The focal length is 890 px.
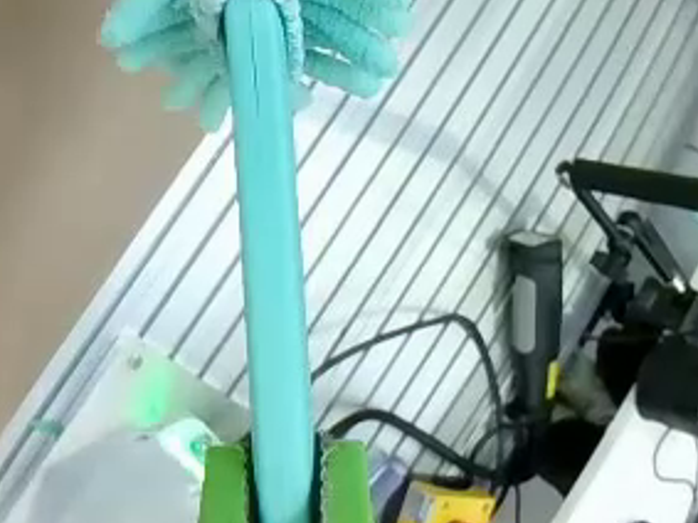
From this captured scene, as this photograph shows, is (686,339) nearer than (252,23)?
No

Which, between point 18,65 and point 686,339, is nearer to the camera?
point 18,65

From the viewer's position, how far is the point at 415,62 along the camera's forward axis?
27.72 inches

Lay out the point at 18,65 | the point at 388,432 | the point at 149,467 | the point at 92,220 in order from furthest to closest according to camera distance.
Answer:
the point at 388,432 > the point at 149,467 > the point at 92,220 > the point at 18,65

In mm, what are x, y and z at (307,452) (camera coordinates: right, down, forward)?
(-6, 29, 135)

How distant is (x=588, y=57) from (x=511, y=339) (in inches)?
10.73

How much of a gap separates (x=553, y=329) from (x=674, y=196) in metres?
0.231

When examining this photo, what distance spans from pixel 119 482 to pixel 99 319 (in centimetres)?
11.1

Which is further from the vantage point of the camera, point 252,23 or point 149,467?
point 149,467

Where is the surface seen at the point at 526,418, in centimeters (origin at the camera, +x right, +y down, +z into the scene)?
(16.9, 14.6, 82.6)

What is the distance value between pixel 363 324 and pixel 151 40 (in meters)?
0.577

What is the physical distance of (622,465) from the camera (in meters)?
0.794

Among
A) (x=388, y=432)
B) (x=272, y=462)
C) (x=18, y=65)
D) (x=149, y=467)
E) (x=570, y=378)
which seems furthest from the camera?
(x=570, y=378)

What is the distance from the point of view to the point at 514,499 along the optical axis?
2.726 feet

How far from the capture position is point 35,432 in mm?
580

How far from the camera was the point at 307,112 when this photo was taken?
656 millimetres

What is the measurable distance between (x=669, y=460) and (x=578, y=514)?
13.1 cm

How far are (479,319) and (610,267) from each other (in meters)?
0.126

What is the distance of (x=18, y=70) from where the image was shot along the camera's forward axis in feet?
1.293

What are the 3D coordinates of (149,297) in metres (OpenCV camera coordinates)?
(-0.137, 0.025, 0.607)

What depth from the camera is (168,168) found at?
44.8 cm

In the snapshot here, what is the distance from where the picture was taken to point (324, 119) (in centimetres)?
66.3

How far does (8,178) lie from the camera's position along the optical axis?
402 mm
